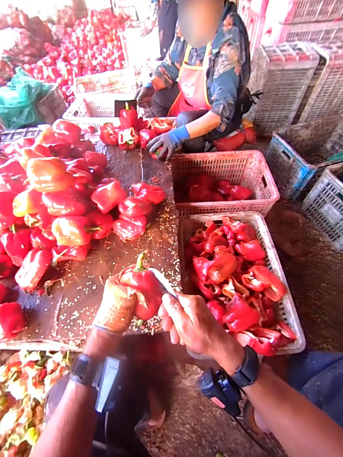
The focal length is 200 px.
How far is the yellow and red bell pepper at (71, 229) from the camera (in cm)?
58.9
